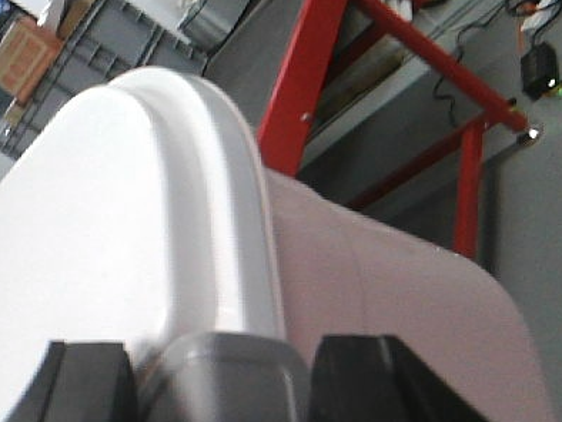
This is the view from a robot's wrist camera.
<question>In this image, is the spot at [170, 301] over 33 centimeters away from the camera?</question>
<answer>No</answer>
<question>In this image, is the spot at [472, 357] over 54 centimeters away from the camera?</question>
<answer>No</answer>
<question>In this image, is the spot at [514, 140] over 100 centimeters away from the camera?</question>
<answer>Yes</answer>
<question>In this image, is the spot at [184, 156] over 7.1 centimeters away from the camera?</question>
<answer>Yes</answer>
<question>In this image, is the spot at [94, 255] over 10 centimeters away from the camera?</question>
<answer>Yes</answer>
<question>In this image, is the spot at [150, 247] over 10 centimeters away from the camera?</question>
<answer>Yes</answer>
